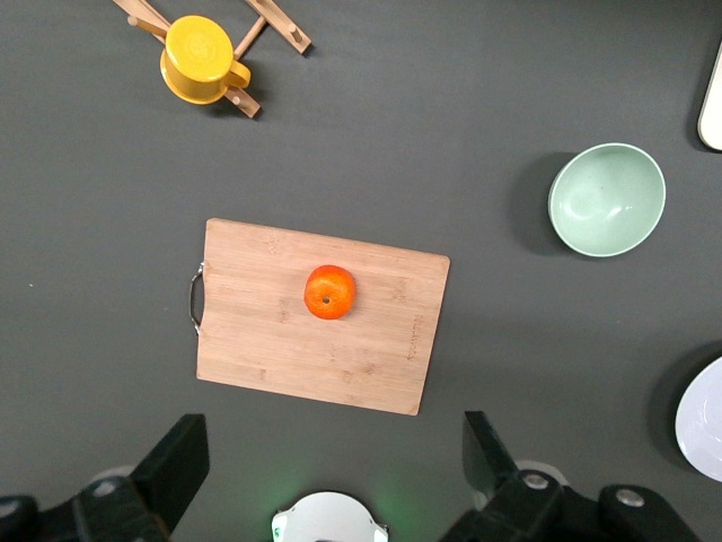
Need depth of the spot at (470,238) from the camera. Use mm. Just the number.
590

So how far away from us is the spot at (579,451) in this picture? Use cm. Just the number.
65.6

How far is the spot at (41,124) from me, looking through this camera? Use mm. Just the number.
579

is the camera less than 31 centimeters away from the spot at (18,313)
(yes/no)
No

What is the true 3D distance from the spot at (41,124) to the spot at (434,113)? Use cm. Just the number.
52.2

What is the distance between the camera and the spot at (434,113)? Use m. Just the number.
0.555

